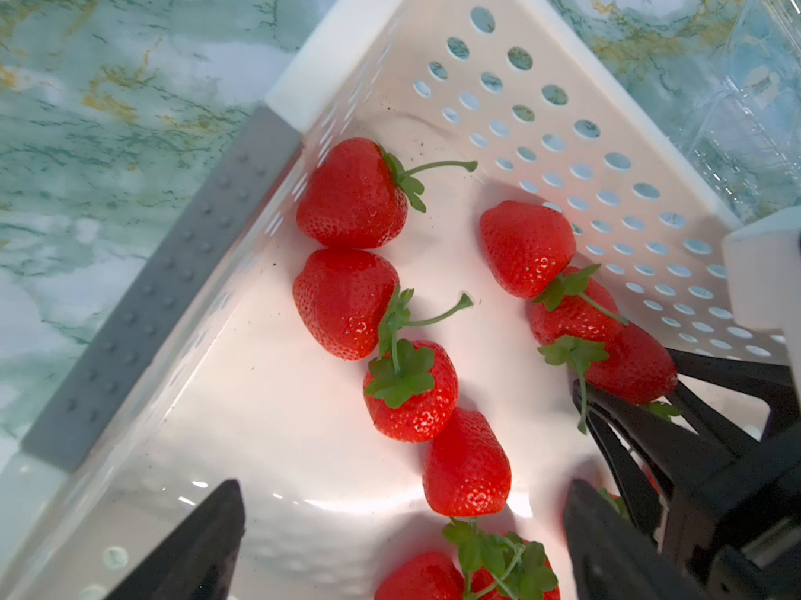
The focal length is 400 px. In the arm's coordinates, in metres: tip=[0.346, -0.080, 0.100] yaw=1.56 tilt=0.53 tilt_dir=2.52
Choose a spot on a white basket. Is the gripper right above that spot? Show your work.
White basket: at (337, 80)
Going straight down, the gripper lands at: (332, 387)
Offset right in the image ≈ -0.012 m
Offset up in the image ≈ 0.093 m
Image right, in the arm's axes = (cos(yaw), sin(yaw)) = (cos(1.56), sin(1.56)) = (0.011, 1.000)
Image up, in the arm's axes = (-sin(yaw), cos(yaw)) = (-1.000, 0.011)
Move = offset right × image right + offset up × image up = -0.012 × (0.011, 1.000) + 0.093 × (-1.000, 0.011) = (-0.093, -0.011) m
New position = tip + move = (0.346, -0.080) + (-0.093, -0.011) = (0.253, -0.091) m
Length of the move = √((-0.093)² + (-0.011)²) = 0.094 m
Lined up (within 0.02 m)? 0.094 ≥ 0.02, so no
